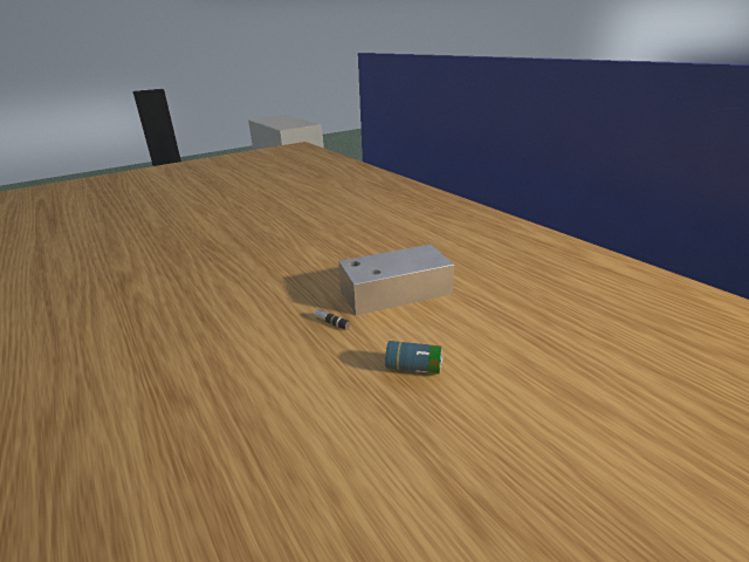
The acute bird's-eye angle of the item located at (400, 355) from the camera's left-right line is 12°.
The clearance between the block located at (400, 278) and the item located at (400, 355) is 3 in.
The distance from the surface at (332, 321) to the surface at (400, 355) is 4 in.
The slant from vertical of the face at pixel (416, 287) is 0°.
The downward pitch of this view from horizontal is 29°.
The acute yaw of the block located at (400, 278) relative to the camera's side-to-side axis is 20°.
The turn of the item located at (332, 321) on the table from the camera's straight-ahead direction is 54°.
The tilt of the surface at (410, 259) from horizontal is 0°.
